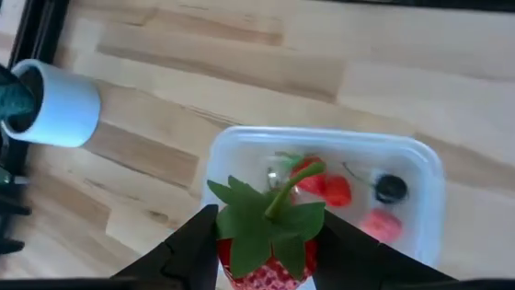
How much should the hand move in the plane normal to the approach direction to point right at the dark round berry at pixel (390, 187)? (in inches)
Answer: Shift 4.3 in to the right and 1.6 in down.
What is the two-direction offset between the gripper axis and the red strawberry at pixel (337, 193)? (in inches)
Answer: To center the red strawberry at pixel (337, 193) on the tool axis, the gripper moves 2.8 in to the right and 2.0 in down.
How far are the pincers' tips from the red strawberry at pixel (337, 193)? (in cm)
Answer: Roughly 16.2 cm.
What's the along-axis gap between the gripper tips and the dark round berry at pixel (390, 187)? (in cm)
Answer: Estimated 12.2 cm.
